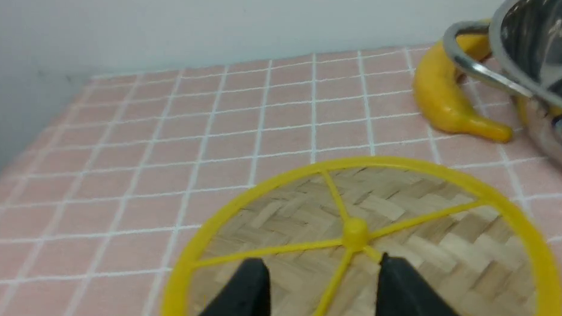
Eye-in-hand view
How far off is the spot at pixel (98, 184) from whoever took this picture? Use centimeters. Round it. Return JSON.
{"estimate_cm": 42}
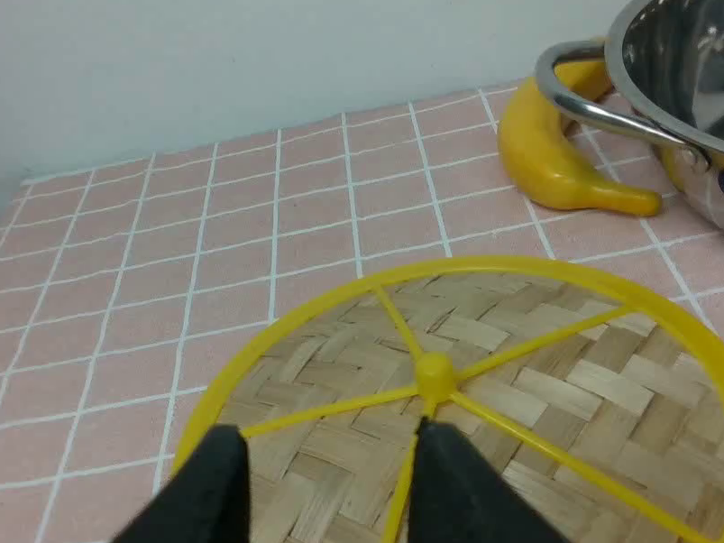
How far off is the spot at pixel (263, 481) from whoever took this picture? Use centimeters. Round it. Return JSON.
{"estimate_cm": 29}
